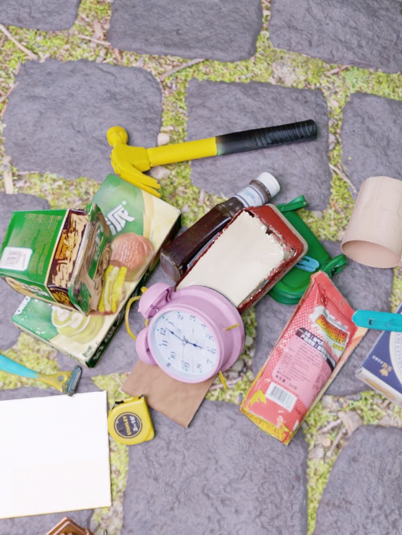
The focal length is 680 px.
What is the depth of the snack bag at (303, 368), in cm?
88.5
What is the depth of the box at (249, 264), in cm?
86.2
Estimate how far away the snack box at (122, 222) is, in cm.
90.3
